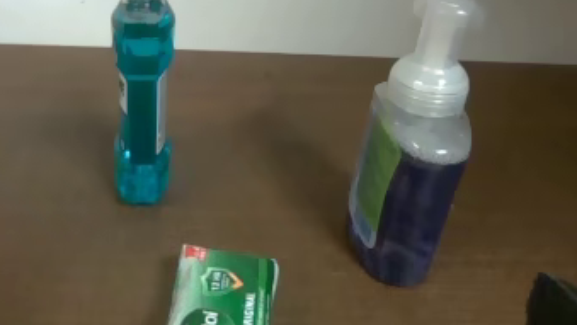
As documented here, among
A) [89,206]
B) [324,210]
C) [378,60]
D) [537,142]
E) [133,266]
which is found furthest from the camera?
[378,60]

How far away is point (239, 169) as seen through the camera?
432 mm

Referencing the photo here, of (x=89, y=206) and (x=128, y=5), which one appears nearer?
(x=128, y=5)

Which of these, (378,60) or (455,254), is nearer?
(455,254)

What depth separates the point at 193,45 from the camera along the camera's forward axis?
614 mm

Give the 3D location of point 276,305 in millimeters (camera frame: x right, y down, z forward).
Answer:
(-8, 81, 326)

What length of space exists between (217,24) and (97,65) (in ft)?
0.46

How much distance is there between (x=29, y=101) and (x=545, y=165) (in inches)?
17.96

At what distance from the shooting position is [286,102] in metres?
0.54

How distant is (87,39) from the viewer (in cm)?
58.7

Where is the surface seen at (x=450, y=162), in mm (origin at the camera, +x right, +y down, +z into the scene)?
(84, -1, 306)

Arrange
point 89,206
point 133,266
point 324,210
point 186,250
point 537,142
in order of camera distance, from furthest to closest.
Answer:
point 537,142 > point 324,210 > point 89,206 > point 133,266 > point 186,250

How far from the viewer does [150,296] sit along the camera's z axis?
0.32 m

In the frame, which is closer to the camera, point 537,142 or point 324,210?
point 324,210

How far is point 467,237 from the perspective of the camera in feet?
1.33

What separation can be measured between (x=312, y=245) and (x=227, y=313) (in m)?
0.11

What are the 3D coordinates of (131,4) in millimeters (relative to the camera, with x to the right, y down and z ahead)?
(-93, -94, 312)

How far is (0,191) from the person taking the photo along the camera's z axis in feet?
1.21

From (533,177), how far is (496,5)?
0.833 feet

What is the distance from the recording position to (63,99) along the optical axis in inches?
19.19

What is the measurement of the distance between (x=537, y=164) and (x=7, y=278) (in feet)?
1.40

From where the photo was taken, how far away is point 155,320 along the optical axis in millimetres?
303

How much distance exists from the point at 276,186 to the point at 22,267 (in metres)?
0.19
